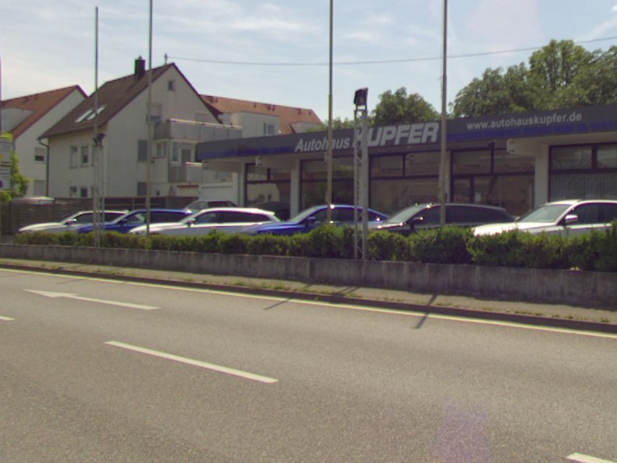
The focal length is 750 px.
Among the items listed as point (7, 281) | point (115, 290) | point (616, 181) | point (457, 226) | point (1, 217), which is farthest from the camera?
point (1, 217)

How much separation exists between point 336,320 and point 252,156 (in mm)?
21417

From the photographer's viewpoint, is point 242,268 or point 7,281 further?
point 7,281

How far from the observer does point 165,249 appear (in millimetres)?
18918

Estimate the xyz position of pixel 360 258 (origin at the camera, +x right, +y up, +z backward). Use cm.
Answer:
(98, -49, -1400)

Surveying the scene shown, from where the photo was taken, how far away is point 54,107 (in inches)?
2805

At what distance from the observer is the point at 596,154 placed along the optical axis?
75.9 feet

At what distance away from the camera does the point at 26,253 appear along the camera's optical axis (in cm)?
2414

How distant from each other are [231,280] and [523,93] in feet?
134

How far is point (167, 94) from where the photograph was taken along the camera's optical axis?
54182mm

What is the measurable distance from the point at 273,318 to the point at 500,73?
45.4m

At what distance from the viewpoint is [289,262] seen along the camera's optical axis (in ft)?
49.3

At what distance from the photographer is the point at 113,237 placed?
21.0 metres

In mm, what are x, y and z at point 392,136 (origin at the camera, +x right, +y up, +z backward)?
(2947, 3202, -25896)

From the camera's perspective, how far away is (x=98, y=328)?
1017 cm

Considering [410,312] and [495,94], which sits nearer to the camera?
[410,312]

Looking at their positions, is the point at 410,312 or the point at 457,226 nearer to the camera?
the point at 410,312

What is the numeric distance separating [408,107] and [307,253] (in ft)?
150

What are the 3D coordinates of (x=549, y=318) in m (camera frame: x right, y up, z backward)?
(2.97, -1.04, -9.04)

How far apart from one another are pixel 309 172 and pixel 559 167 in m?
12.0

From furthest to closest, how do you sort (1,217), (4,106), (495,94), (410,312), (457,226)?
(4,106), (495,94), (1,217), (457,226), (410,312)

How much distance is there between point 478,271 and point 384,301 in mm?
1580

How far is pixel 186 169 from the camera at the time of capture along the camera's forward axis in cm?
4987
